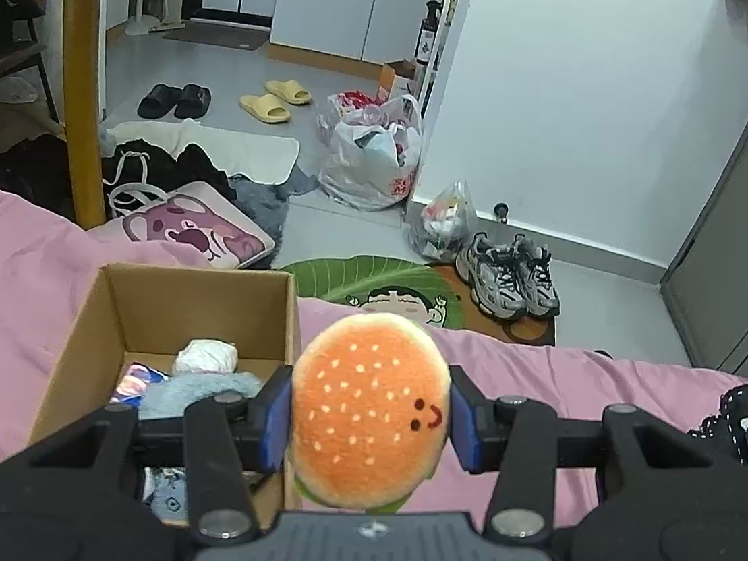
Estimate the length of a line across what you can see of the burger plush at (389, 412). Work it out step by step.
Actual size ≈ 3.9 cm
Opposite edges: (292, 408), (449, 416)
Size in the image = sqrt((449 - 292)^2 + (416 - 408)^2) = 157 px
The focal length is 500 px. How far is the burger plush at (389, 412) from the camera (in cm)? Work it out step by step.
Depth = focal length * actual size / size in the image = 500 * 3.9 / 157 = 12.4 cm
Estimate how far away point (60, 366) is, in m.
0.262
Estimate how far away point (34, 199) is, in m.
0.968
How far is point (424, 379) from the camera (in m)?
0.120
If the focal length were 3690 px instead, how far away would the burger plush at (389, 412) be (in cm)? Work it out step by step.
Depth = focal length * actual size / size in the image = 3690 * 3.9 / 157 = 91.7 cm
